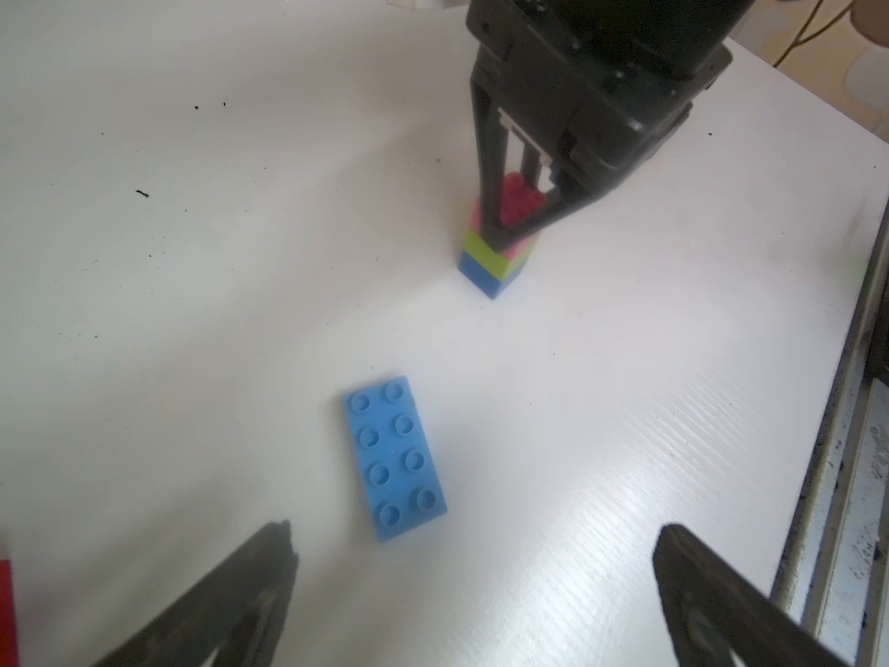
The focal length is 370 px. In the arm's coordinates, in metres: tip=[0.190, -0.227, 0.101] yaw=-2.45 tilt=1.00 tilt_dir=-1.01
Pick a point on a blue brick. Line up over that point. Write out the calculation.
Blue brick: at (400, 482)
Where the gripper would land: (436, 549)
Offset right in the image ≈ -0.020 m
Offset up in the image ≈ 0.024 m
Image right, in the arm's axes = (cos(yaw), sin(yaw)) = (cos(-2.45), sin(-2.45)) = (-0.770, -0.638)
Image up, in the arm's axes = (-sin(yaw), cos(yaw)) = (0.638, -0.770)
Move = offset right × image right + offset up × image up = -0.020 × (-0.770, -0.638) + 0.024 × (0.638, -0.770) = (0.031, -0.006) m
New position = tip + move = (0.190, -0.227) + (0.031, -0.006) = (0.221, -0.233) m
Distance to move = √(0.031² + (-0.006)²) = 0.032 m
Lined up before moving (within 0.02 m)? 0.032 ≥ 0.02, so no
